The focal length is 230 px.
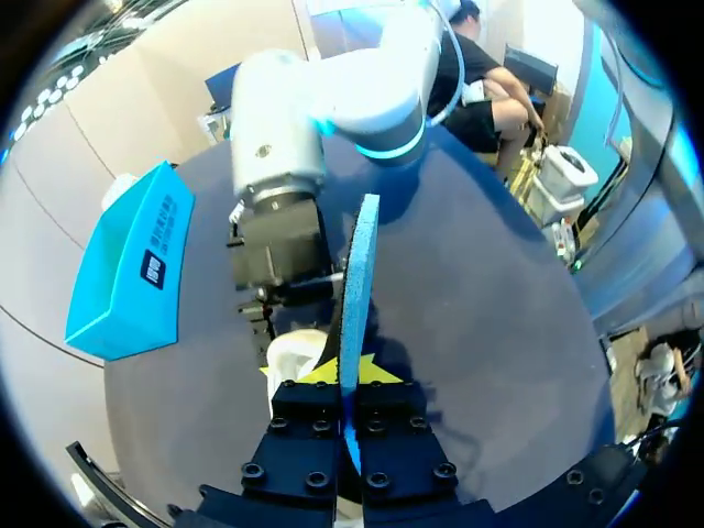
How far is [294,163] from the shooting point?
177 millimetres

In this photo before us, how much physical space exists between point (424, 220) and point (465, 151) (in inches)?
9.52

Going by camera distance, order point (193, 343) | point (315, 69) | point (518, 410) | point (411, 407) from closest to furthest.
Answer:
point (411, 407), point (315, 69), point (518, 410), point (193, 343)

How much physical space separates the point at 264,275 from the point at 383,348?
17.2cm

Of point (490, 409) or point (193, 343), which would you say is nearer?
point (490, 409)

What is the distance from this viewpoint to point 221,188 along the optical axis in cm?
46.6

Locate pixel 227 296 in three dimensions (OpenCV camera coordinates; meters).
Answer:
(-0.189, 0.042, 0.321)

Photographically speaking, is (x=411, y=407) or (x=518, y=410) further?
(x=518, y=410)

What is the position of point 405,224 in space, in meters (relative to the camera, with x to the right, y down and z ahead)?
(0.083, -0.066, 0.338)

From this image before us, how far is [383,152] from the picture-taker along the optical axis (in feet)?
0.814

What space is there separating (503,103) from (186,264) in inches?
46.70

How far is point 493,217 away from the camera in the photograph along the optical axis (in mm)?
325

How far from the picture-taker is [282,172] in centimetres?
17.5

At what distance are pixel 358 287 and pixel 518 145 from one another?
1.492 meters

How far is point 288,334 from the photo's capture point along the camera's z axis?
0.541 ft

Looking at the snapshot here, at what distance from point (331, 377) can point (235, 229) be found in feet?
0.642

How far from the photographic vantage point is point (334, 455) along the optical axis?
5.5 centimetres

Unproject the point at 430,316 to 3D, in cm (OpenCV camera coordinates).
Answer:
(9.8, 5.8, 26.9)

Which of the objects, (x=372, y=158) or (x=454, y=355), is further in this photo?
(x=372, y=158)

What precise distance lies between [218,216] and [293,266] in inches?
14.55

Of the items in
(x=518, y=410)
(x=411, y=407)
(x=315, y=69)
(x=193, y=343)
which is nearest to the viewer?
(x=411, y=407)

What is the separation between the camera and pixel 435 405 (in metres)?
0.217

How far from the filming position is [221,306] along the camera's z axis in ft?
1.030
